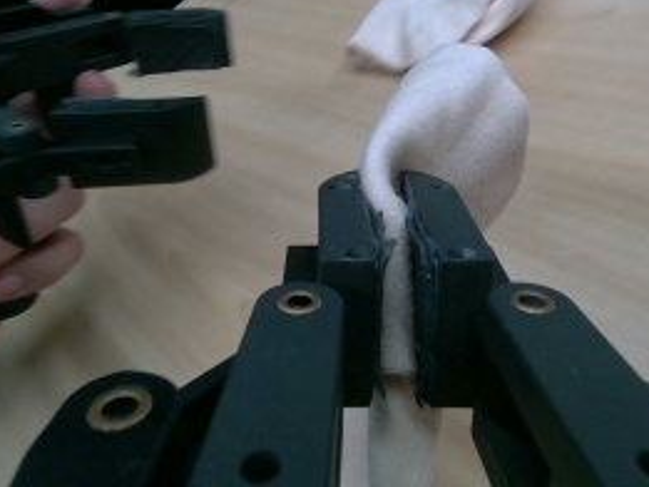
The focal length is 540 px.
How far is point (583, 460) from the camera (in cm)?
4.6
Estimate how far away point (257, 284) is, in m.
0.235
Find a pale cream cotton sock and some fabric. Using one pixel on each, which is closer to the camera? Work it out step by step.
Pale cream cotton sock: at (448, 132), depth ≈ 11.5 cm
Fabric: at (443, 6), depth ≈ 30.0 cm
Compare the depths: 11.5 < 30.0
Answer: pale cream cotton sock
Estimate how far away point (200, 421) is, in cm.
6.2
